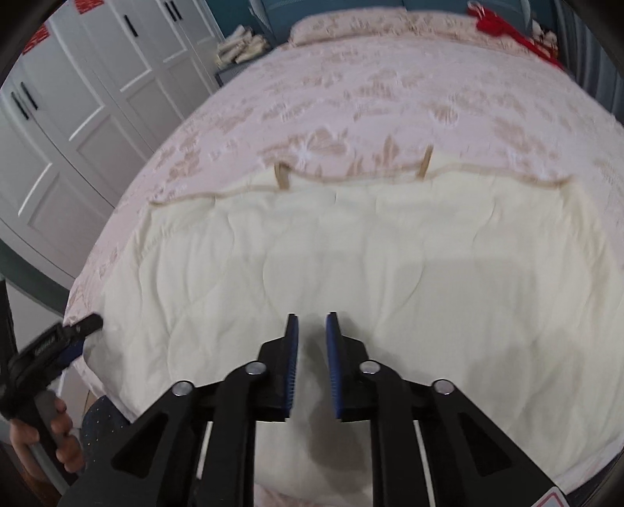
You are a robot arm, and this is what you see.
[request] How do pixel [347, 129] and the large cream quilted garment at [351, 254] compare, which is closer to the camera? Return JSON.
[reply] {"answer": "large cream quilted garment at [351, 254]"}
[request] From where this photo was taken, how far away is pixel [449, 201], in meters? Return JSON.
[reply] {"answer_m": 0.196}
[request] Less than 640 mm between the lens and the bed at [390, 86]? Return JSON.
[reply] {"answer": true}
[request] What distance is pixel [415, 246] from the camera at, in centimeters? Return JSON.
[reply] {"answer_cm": 18.4}
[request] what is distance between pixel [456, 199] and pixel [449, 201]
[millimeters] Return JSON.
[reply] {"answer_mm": 9}
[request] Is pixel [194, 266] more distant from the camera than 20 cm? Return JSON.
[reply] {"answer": true}
